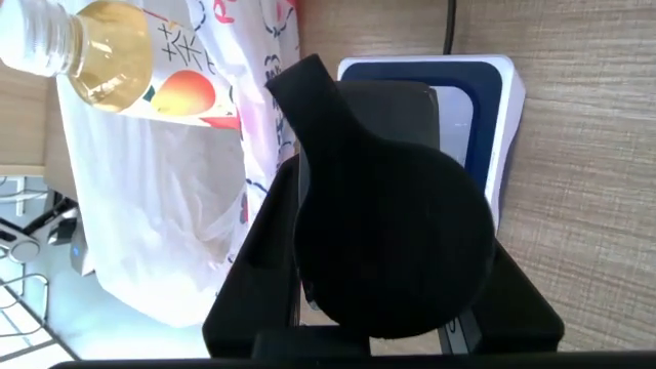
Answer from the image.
The real-world distance between the spot at pixel [545, 54] and the spot at pixel [630, 169] is approximately 8 cm.
The nearer to the camera, of the spot at pixel [180, 17] and the spot at pixel [178, 134], is the spot at pixel [180, 17].
Of the two, the spot at pixel [447, 31] and the spot at pixel [630, 169], the farther is the spot at pixel [447, 31].
The spot at pixel [595, 208] has a depth from the camera of 18 cm.
